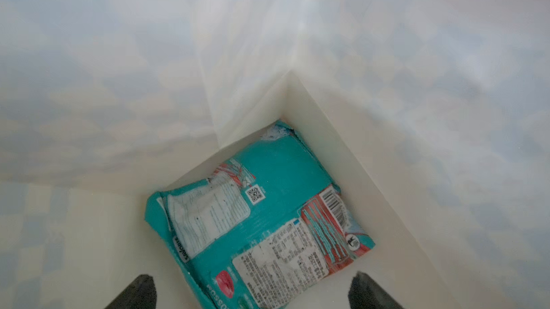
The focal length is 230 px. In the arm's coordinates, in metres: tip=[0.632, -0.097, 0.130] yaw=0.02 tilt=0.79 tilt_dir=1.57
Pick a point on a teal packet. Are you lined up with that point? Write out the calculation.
Teal packet: pixel (257, 229)
Going straight down, the gripper lands at: (249, 263)
Offset right in the picture ≈ 0.008 m
Offset up in the picture ≈ 0.026 m
Picture right, in the arm's axes = (cos(yaw), sin(yaw)) = (cos(0.02), sin(0.02)) = (1.000, 0.020)
Picture up, in the arm's axes = (-sin(yaw), cos(yaw)) = (-0.020, 1.000)
Move = offset right · picture right + offset up · picture up = 0.008 · (1.000, 0.020) + 0.026 · (-0.020, 1.000) = (0.007, 0.026) m
Goal = tip + move = (0.632, -0.097) + (0.007, 0.026) = (0.639, -0.071) m
Distance to move = √(0.007² + 0.026²) = 0.027 m
Lined up (within 0.02 m)? 0.027 ≥ 0.02, so no
